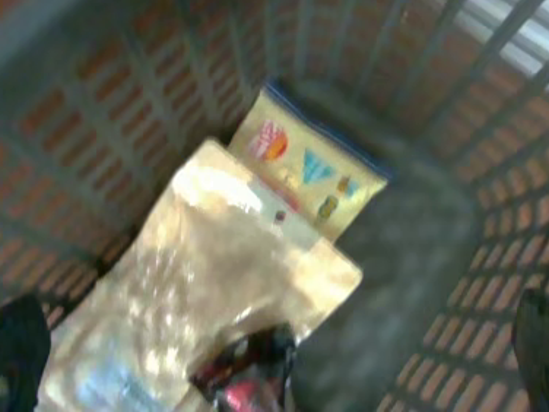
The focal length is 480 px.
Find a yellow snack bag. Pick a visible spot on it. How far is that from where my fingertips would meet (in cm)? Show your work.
Where the fingertips would meet: at (279, 317), depth ≈ 9.5 cm
Yellow snack bag: at (317, 170), depth ≈ 40.1 cm
Forward = object depth - fingertip depth = 40.1 - 9.5 = 30.6 cm
Right of the fingertips ≈ 2.9 cm
Down from the fingertips ≈ -1.7 cm
Distance = sqrt(forward^2 + right^2 + down^2) = sqrt(30.6^2 + 2.9^2 + (-1.7)^2) = 30.8 cm
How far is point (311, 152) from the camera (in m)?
0.41
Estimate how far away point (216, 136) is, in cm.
39.9
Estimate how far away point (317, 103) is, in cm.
43.9
